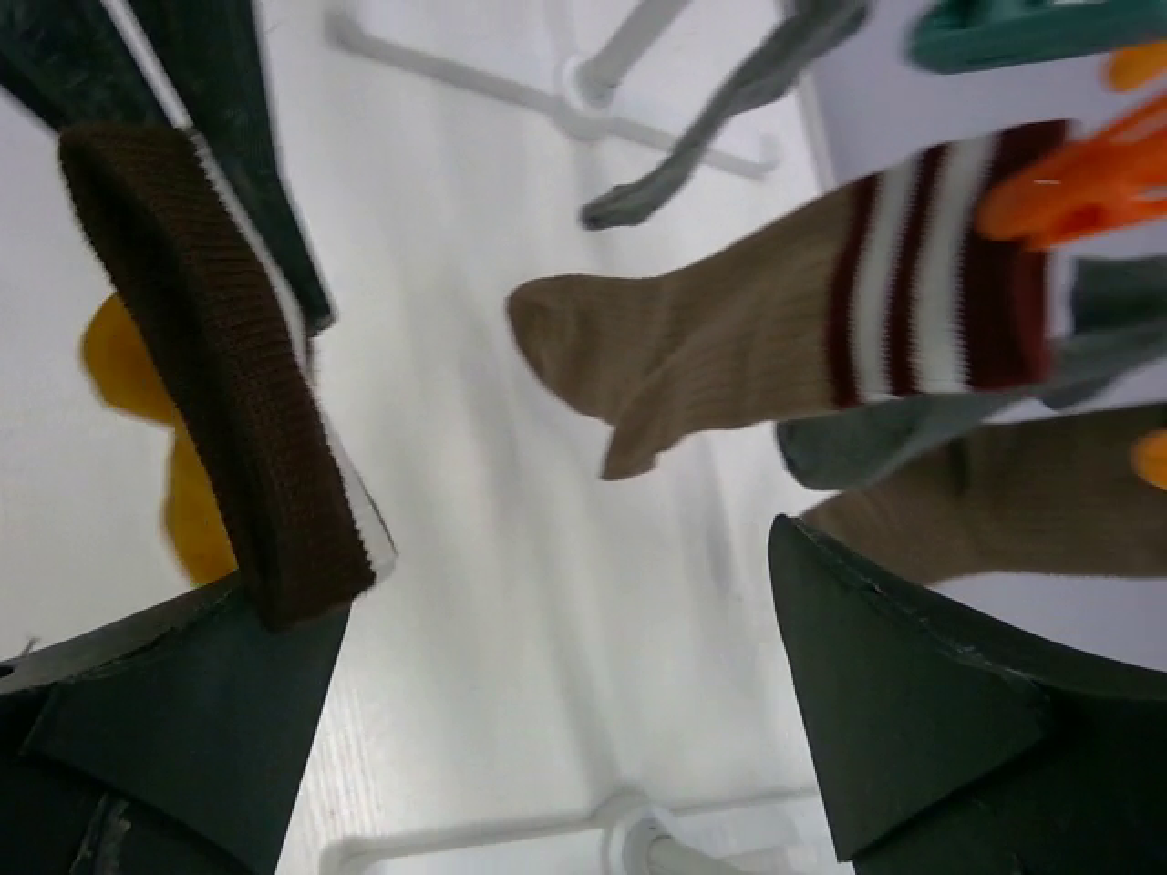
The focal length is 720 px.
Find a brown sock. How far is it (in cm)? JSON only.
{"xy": [1043, 496], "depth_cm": 32.6}
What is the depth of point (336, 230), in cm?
44.9
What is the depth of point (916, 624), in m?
0.09
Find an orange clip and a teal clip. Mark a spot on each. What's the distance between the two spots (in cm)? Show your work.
Orange clip: pixel (1096, 186), depth ≈ 14.8 cm
Teal clip: pixel (967, 35), depth ≈ 15.5 cm
Gap in the image plane ≈ 4.2 cm
Depth gap = 15.5 - 14.8 = 0.7 cm
Total distance = sqrt(gap in the image plane^2 + depth gap^2) = sqrt(4.2^2 + 0.7^2) = 4.3 cm
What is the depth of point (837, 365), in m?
0.20
